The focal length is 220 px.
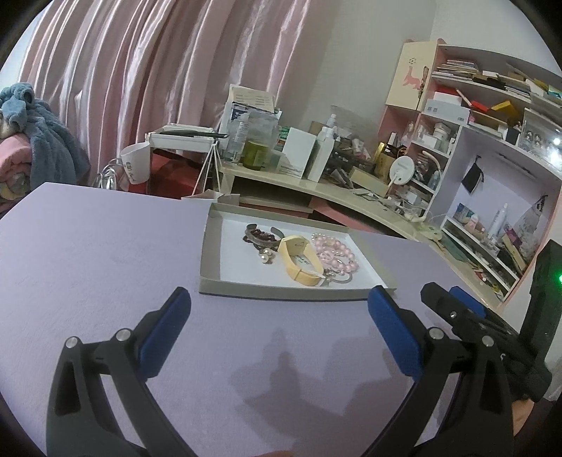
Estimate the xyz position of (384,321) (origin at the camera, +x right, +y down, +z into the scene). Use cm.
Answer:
(4.9, 4.3, 8.8)

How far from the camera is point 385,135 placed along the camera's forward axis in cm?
119.9

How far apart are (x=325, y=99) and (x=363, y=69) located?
34.0 cm

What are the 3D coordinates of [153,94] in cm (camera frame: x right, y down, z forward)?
(-56.5, -60.3, 69.7)

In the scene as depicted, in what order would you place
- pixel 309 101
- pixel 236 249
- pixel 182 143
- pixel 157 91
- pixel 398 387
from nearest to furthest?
pixel 398 387 → pixel 236 249 → pixel 182 143 → pixel 157 91 → pixel 309 101

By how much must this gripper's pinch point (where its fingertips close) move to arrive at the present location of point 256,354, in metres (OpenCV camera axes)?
(-0.023, 0.086, 0.054)

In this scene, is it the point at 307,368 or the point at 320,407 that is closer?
the point at 320,407

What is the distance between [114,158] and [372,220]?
122.9 centimetres

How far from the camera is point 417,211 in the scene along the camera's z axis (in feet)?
3.086

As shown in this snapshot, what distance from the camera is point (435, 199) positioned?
84.0 cm

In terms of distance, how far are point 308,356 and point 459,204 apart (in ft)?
3.544

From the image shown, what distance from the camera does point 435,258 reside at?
0.564 metres

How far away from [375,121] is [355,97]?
212 millimetres

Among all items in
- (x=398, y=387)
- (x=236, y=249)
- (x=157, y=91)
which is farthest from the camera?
(x=157, y=91)

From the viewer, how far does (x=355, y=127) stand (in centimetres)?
109.8

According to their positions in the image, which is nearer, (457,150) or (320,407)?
(320,407)

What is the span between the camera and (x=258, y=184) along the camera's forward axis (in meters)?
0.842

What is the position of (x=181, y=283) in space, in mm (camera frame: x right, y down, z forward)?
(-116, 63, 229)

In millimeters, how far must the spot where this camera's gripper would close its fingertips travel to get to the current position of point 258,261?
184

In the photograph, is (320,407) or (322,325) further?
(322,325)

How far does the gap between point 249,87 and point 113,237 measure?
3.123 ft

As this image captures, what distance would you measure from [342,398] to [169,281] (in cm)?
22.9

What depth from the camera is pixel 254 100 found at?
75.4 cm

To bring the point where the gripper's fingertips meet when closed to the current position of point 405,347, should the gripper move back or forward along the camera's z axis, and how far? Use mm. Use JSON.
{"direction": "back", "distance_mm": 64}

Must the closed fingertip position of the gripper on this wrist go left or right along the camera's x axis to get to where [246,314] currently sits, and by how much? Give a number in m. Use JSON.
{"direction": "left", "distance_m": 0.037}

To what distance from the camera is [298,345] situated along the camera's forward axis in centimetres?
20.7

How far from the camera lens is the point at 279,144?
2.626ft
